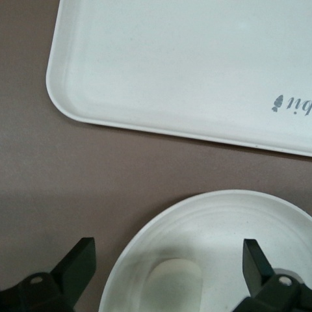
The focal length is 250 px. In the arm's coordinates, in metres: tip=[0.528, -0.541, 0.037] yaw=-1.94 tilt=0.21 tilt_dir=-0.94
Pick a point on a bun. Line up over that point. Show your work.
Bun: at (173, 285)
Where the gripper would land: (167, 243)
Gap right in the image ≈ 0.004 m
Gap up in the image ≈ -0.026 m
Image right, in the arm's axes = (cos(yaw), sin(yaw)) = (cos(-1.94), sin(-1.94)) = (-0.361, -0.933)
Image up, in the arm's axes = (-sin(yaw), cos(yaw)) = (0.933, -0.361)
Move = gap right × image right + gap up × image up = 0.004 × (-0.361, -0.933) + (-0.026) × (0.933, -0.361) = (-0.026, 0.006) m
Goal = tip + move = (0.528, -0.541) + (-0.026, 0.006) = (0.502, -0.535) m
Length of the move = √((-0.026)² + 0.006²) = 0.027 m
Already lined up (within 0.02 m)? 0.027 ≥ 0.02, so no
